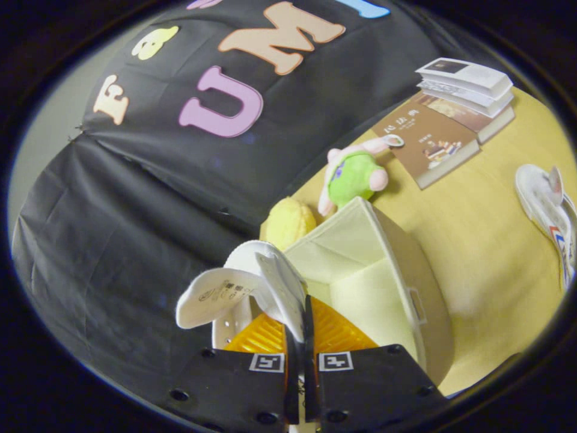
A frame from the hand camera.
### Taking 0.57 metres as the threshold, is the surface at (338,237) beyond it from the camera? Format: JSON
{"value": false}

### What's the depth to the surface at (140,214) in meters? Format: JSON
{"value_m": 0.715}

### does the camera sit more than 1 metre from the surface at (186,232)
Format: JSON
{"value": false}

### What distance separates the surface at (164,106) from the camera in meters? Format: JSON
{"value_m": 0.580}

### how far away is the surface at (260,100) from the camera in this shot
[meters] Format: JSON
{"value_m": 0.602}

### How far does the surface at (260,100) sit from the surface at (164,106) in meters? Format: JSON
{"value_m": 0.427}

